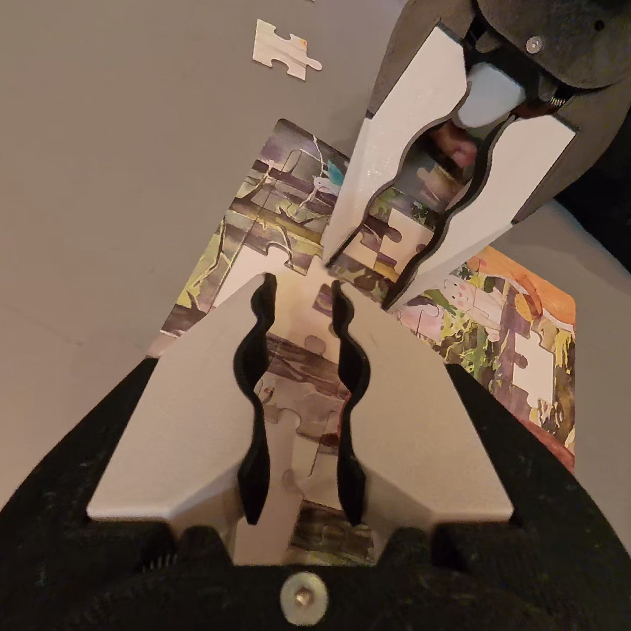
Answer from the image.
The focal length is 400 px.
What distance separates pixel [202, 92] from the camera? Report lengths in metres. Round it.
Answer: 0.20 metres
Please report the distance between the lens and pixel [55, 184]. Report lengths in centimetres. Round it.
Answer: 16 centimetres
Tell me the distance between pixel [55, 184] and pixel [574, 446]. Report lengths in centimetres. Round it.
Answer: 28 centimetres
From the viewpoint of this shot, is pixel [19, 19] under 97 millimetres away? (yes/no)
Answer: No
